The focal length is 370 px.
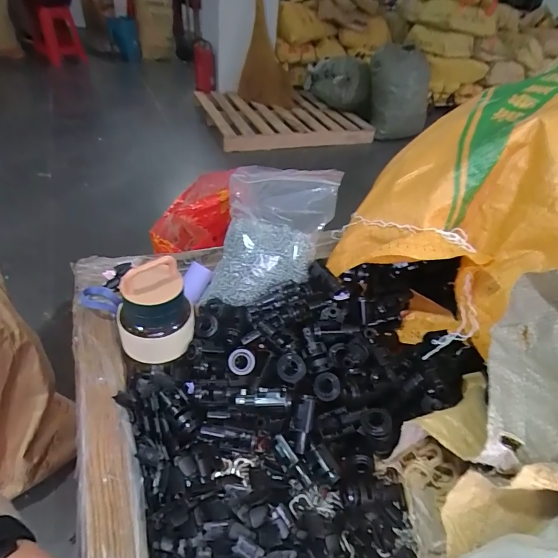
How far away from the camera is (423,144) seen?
1.605ft

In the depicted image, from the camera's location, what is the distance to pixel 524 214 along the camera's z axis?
1.381ft

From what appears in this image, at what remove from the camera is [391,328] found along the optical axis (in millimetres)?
501

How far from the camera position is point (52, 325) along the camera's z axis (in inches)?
54.00

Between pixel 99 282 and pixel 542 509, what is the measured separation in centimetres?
53.2

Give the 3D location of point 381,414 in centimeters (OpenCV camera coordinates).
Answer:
(9.3, 12.3, 34.1)

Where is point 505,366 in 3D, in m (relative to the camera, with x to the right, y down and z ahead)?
(0.206, 0.079, 0.340)

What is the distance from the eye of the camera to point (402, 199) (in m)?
0.474

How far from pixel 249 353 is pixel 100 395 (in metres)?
0.154

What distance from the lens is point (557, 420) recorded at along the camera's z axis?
0.299 metres

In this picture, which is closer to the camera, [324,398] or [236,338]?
[324,398]

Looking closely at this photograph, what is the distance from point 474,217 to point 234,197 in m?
0.308

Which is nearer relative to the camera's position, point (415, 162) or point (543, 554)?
point (543, 554)

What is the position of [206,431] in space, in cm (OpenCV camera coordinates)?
(-6.9, 14.4, 35.5)

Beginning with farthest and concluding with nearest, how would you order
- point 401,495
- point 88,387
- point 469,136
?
point 469,136
point 88,387
point 401,495

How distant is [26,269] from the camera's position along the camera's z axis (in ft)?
6.517

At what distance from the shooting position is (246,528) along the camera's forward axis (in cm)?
30.6

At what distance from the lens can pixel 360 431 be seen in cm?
37.1

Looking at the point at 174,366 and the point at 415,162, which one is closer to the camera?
the point at 174,366

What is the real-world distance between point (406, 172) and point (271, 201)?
0.180 meters

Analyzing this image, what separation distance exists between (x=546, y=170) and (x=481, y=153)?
6.7cm

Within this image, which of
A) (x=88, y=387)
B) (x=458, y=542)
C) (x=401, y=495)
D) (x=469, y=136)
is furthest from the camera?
(x=469, y=136)

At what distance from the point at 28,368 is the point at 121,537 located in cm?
65.3
